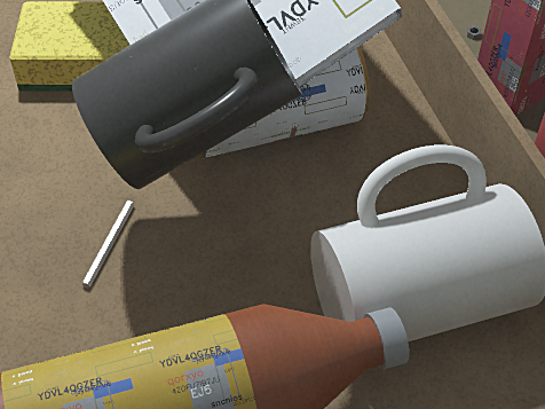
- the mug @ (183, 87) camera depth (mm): 523
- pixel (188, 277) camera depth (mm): 603
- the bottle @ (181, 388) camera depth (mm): 453
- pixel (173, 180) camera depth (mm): 652
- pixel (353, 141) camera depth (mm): 676
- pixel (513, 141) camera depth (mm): 588
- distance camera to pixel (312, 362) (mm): 472
